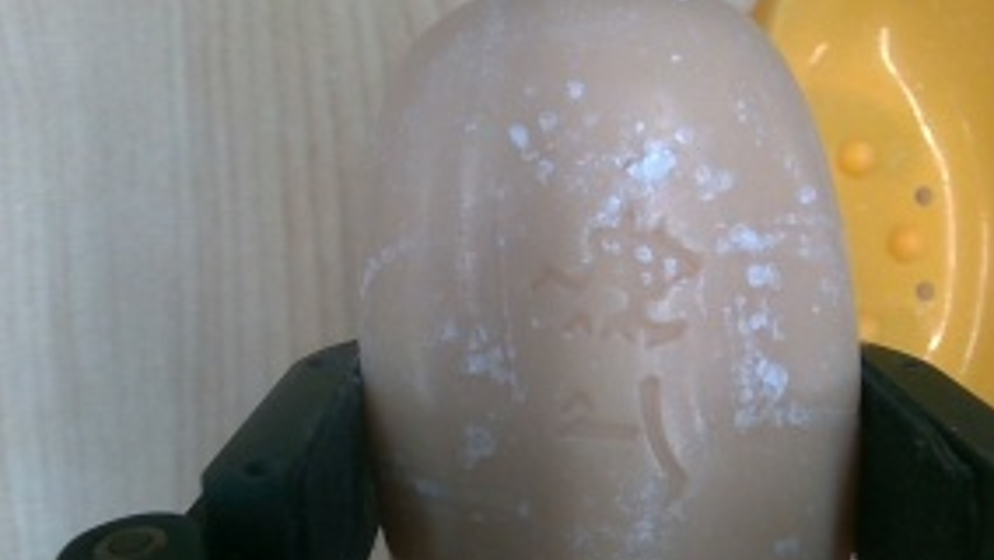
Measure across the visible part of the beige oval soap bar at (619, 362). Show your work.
Physical span: about 5.2 cm
Edge pixels: (365, 362), (855, 362)
Span in pixels = 855 - 365 = 490 px
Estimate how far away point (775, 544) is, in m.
0.078
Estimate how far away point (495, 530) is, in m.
0.076
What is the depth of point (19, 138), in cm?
17.2
